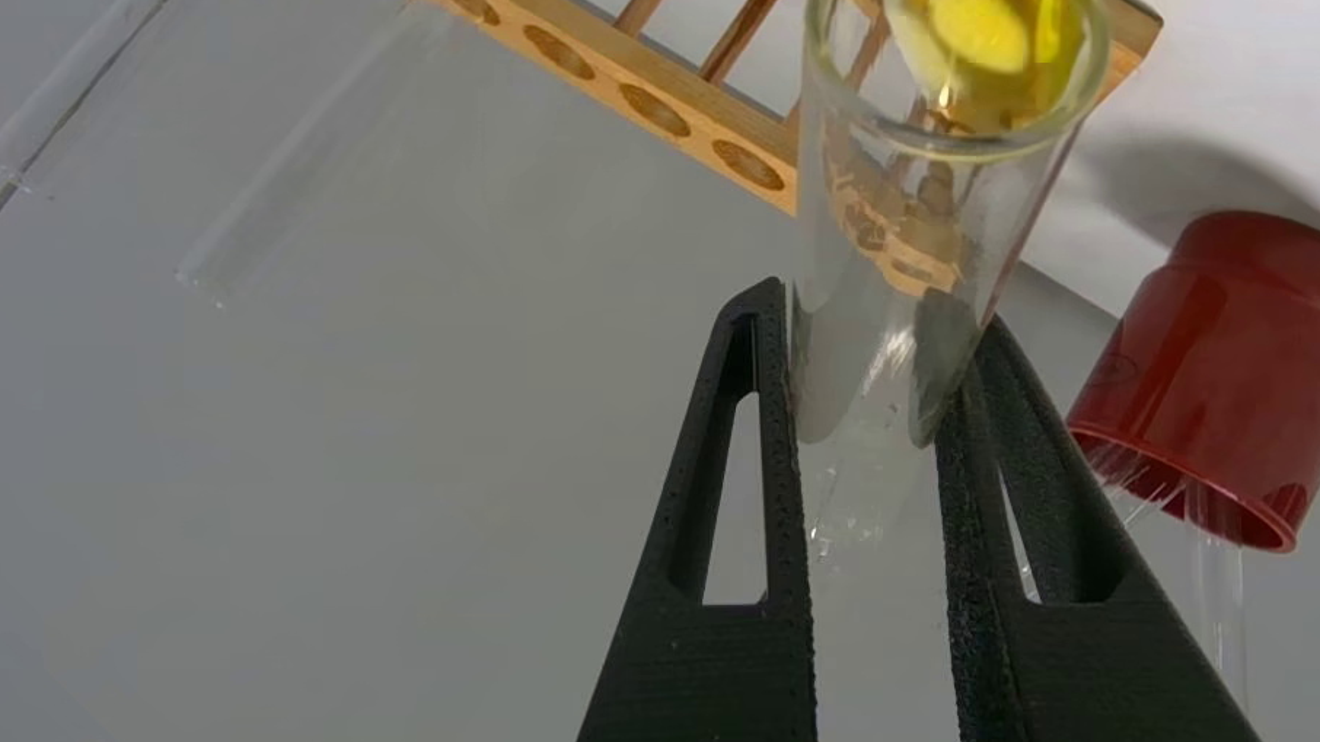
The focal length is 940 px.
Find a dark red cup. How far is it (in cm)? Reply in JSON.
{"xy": [1233, 371], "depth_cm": 28.5}
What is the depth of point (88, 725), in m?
0.42
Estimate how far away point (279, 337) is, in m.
0.44
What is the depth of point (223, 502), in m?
0.44
